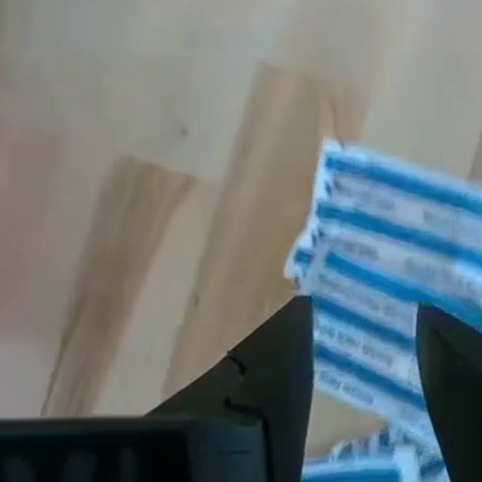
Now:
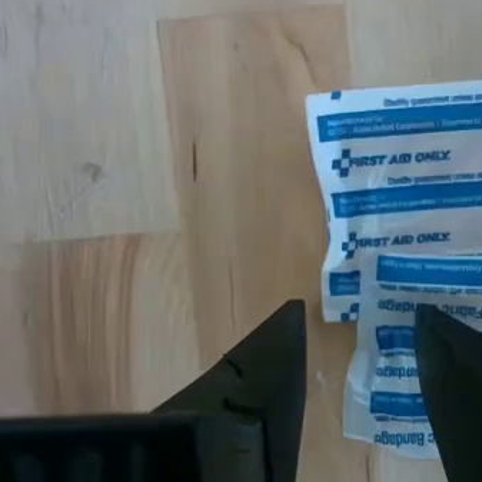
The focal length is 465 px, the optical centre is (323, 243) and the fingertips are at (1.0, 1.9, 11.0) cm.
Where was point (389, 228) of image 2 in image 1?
[344, 238]
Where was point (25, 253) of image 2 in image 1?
[115, 164]
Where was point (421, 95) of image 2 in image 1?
[391, 164]
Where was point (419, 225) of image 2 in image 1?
[363, 243]
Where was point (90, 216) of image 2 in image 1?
[170, 157]
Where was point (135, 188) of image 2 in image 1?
[204, 150]
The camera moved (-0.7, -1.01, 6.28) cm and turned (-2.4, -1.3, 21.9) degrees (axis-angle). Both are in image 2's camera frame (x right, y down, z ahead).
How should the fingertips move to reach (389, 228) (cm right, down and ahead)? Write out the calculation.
Same point in image 1: (344, 238)
Lens distortion: small
Without the rotation = (344, 238) rotated by (2.4, 1.3, -21.9) degrees = (347, 209)
Shift in x = 347 - 389 = -42 px
Pixels from centre = 347 - 323 = 24 px
Depth = (focal length * move right - pixels from centre * move ahead) / shift = (465 * (-0.7) - 24 * 6.28) / (-42) = (-325.5 - 150.72) / (-42) = -476.22 / (-42) = 11.3 cm
Right of the camera = (x - centre x) * depth / focal length = (389 - 323) * 11.3 / 465 = 1.6 cm
Down from the camera = (y - centre y) * depth / focal length = (228 - 243) * 11.3 / 465 = -0.4 cm
Offset = (right, down, depth) - fingertips = (1.6, -0.4, 11.3) - (1.0, 1.9, 11.0) = (0.6, -2.3, 0.3) cm
Between the fingers? no
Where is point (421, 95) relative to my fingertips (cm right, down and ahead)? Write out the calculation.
Same point in image 1: (391, 164)
Lens distortion: small
Without the rotation = (391, 164) rotated by (2.4, 1.3, -21.9) degrees = (364, 122)
Shift in x = 364 - 421 = -57 px
Pixels from centre = 364 - 323 = 41 px
Depth = (focal length * move right - pixels from centre * move ahead) / shift = (465 * (-0.7) - 41 * 6.28) / (-57) = (-325.5 - 257.48) / (-57) = -582.98 / (-57) = 10.2 cm
Right of the camera = (x - centre x) * depth / focal length = (421 - 323) * 10.2 / 465 = 2.1 cm
Down from the camera = (y - centre y) * depth / focal length = (95 - 243) * 10.2 / 465 = -3.2 cm
Offset = (right, down, depth) - fingertips = (2.1, -3.2, 10.2) - (1.0, 1.9, 11.0) = (1.1, -5.1, -0.8) cm
Between the fingers? no
